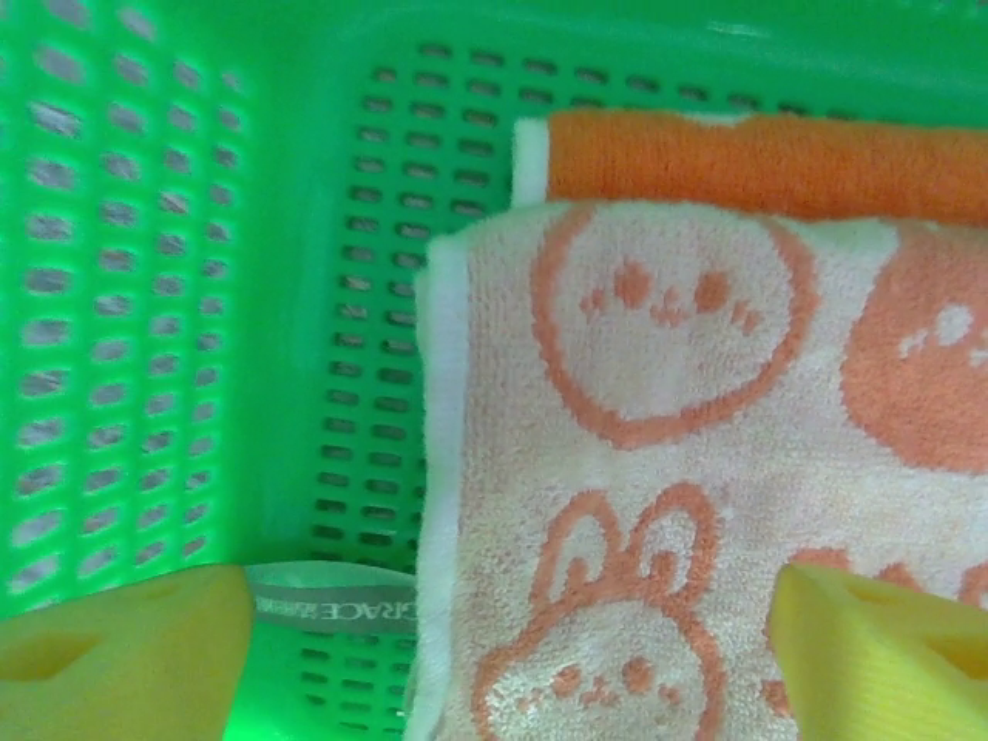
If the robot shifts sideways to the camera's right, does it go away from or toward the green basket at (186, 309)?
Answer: away from
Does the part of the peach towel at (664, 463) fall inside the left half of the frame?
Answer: no
